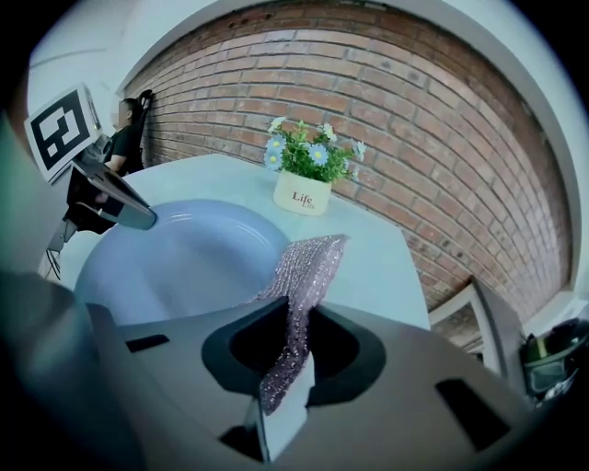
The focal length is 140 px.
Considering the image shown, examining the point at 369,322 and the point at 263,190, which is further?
the point at 263,190

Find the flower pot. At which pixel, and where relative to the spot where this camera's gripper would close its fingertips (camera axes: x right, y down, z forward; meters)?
[301, 195], offset (0.017, -0.123, 0.157)

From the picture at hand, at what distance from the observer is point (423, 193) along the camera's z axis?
0.34m

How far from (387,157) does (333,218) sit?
0.855 ft

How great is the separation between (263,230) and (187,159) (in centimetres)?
48.3

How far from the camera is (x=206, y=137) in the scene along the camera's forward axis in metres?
0.52

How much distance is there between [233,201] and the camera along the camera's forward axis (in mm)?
264

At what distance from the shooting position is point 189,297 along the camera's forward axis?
0.11m

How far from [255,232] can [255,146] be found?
0.43 metres

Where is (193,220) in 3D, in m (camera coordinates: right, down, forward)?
(-0.154, -0.018, 0.183)

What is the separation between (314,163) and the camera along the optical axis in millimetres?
199

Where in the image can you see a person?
(124, 148)

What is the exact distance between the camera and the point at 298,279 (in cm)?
9.6

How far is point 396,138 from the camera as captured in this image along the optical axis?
300mm

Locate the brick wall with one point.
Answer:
(415, 120)

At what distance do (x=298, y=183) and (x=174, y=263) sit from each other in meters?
0.23

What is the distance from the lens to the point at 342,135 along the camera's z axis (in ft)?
1.16

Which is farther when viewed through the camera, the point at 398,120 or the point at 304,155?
the point at 398,120

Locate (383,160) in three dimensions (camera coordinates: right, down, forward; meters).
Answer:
(0.257, -0.211, 0.346)

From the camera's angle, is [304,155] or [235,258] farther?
[304,155]
